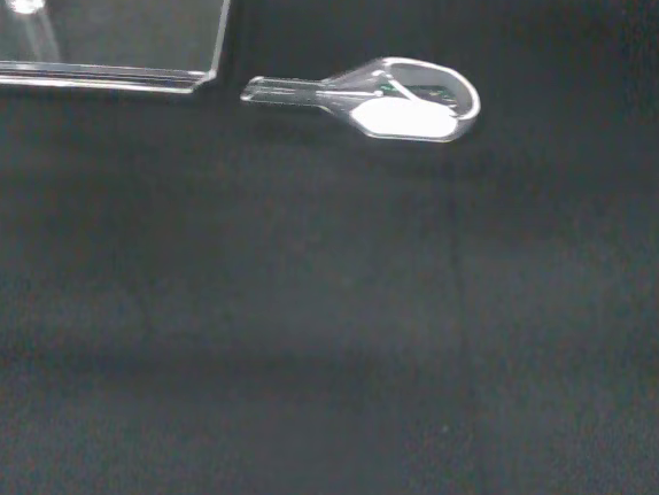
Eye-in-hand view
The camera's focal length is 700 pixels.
is the surface at (75,133) further away than 20 centimetres from cam
Return a boolean. True
Which would the camera see as farther away: the surface at (601,283) or the surface at (176,113)? The surface at (176,113)
Compute the norm of the vector from the surface at (39,9) to the surface at (543,118). 25.8 centimetres
In terms of depth, which comes first from the camera: the surface at (149,230) or the surface at (39,9)? The surface at (149,230)
